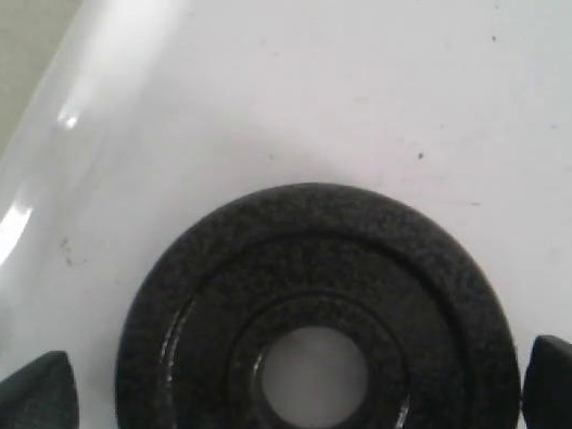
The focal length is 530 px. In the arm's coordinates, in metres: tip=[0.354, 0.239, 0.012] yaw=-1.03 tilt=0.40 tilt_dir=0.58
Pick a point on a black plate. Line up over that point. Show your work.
Black plate: at (317, 364)
Where the gripper would land: (296, 369)
Error right in the image ~ 0.005 m
Error up in the image ~ 0.001 m
Image right, in the arm's axes = (cos(yaw), sin(yaw)) = (cos(-1.03), sin(-1.03)) = (0.515, -0.857)
Image up, in the arm's axes = (-sin(yaw), cos(yaw)) = (0.857, 0.515)
Move = error right * image right + error up * image up = 0.005 * (0.515, -0.857) + 0.001 * (0.857, 0.515) = (0.003, -0.004) m
New position = tip + move = (0.354, 0.239) + (0.003, -0.004) = (0.357, 0.235) m
Length of the move = sqrt(0.003**2 + (-0.004)**2) = 0.005 m
Lined up already (within 0.02 m)? 0.005 < 0.02, so yes
